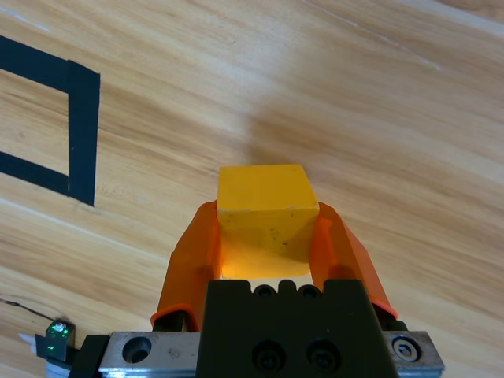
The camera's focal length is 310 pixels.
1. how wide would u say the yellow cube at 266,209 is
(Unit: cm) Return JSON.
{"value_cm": 4.0}
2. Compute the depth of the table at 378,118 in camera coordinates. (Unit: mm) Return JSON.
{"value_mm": 163}
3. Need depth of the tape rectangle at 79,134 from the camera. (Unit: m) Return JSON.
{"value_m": 0.200}
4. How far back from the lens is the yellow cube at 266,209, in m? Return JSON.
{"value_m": 0.123}
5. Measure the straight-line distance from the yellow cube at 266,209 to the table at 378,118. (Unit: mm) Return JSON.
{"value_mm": 86}
